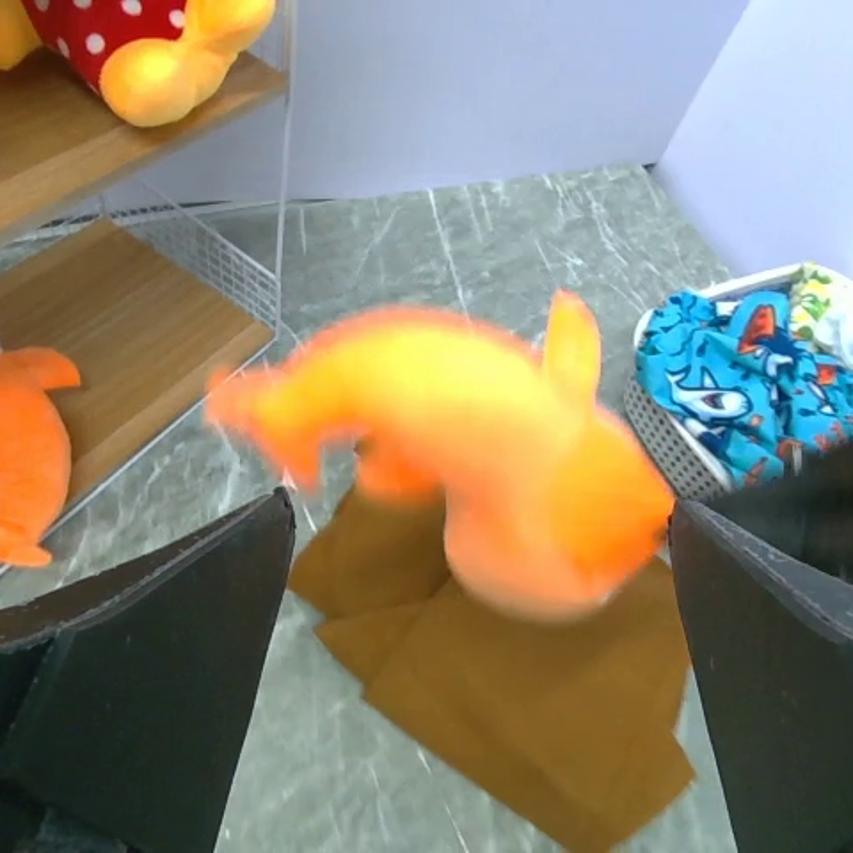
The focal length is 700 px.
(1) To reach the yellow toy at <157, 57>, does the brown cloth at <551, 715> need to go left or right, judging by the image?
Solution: left
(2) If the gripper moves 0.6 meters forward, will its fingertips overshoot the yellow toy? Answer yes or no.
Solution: Yes
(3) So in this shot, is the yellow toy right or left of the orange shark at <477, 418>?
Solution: left
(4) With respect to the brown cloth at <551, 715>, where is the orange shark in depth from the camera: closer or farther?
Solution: closer
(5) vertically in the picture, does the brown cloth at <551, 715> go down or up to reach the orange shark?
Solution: up
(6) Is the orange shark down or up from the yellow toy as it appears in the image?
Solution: down
